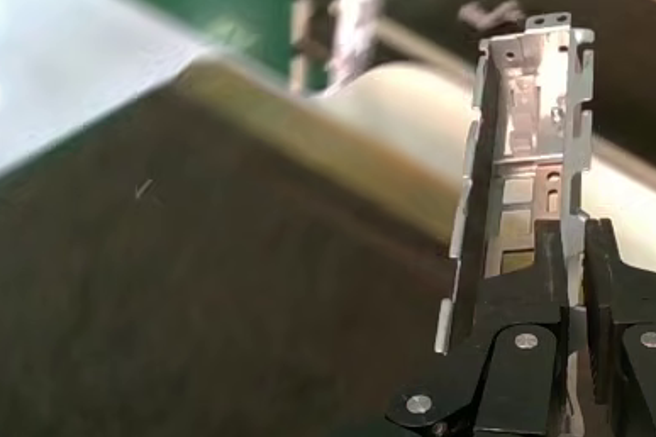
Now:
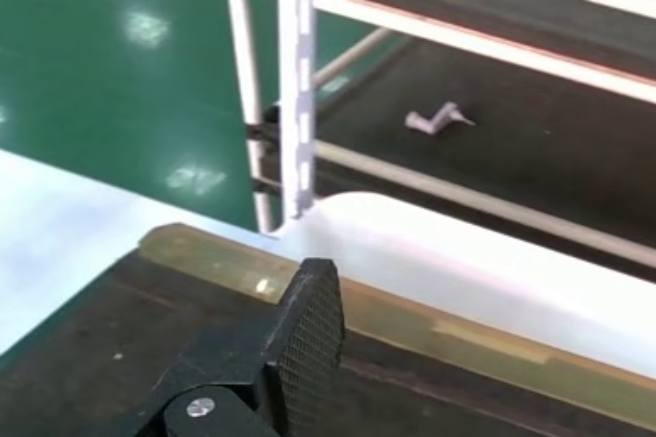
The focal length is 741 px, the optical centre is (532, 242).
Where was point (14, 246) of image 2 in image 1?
[40, 56]
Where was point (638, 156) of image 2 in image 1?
out of view
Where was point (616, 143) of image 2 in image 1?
out of view
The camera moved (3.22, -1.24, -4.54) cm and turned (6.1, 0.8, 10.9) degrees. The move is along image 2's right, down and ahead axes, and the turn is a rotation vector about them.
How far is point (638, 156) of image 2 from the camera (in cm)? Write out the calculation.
Match in image 1: out of view, so can't triangulate
Depth by eye: about 143.6 cm
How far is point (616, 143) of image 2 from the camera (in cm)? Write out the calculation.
Match in image 1: out of view, so can't triangulate
Depth by eye: about 145.9 cm
